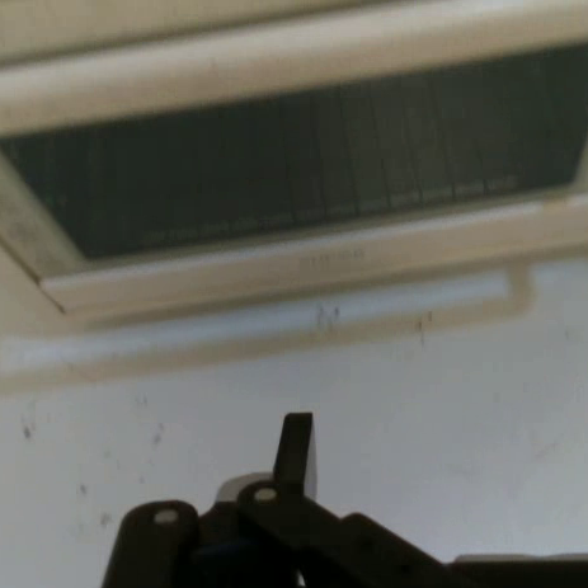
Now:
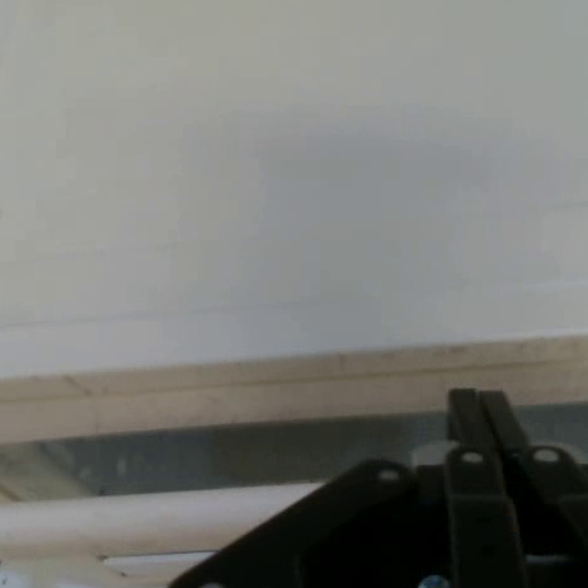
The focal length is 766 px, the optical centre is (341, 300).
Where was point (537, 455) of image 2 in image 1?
on the gripper
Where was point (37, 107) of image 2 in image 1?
out of view
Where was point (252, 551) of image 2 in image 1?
on the gripper
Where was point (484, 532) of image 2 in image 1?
on the gripper
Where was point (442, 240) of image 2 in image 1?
out of view
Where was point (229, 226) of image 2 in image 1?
out of view
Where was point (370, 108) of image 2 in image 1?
out of view
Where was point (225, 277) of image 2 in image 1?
out of view
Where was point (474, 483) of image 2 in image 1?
on the gripper
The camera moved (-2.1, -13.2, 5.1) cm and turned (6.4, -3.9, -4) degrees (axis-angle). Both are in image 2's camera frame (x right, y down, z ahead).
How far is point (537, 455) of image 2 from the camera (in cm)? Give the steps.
In image 1: it moves with the camera, so can't triangulate
Depth by eye ~ 13.8 cm
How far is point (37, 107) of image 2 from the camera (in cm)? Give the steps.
In image 1: out of view, so can't triangulate
Depth by eye ~ 34.5 cm
